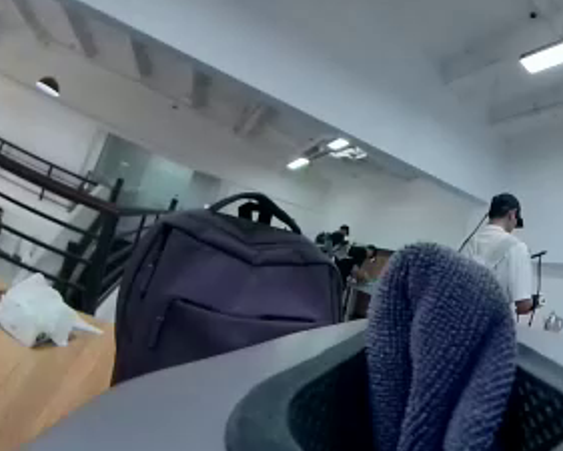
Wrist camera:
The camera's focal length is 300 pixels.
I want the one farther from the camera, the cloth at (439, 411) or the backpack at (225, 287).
backpack
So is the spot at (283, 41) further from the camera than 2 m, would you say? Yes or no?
Yes.
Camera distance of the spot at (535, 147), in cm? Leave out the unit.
259.5
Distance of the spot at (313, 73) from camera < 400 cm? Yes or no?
Yes.
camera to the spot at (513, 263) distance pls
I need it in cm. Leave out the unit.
129.6
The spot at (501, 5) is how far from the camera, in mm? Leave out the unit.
1666
